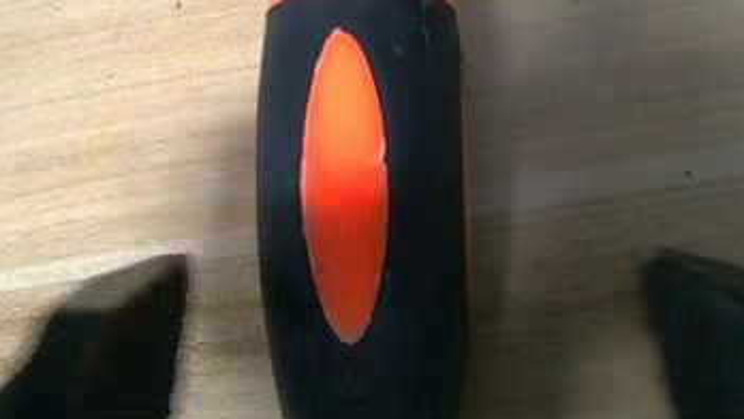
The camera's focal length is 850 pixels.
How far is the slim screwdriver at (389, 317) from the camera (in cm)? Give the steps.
Actual span ≈ 2.3 cm
Edge pixels: (265, 322), (466, 315)
Span in pixels = sqrt((466 - 265)^2 + (322 - 315)^2) = 201 px
Depth = focal length * actual span / span in pixels = 850 * 2.3 / 201 = 9.7 cm
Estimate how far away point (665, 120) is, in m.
0.112
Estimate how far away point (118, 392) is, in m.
0.082
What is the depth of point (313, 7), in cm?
10.4
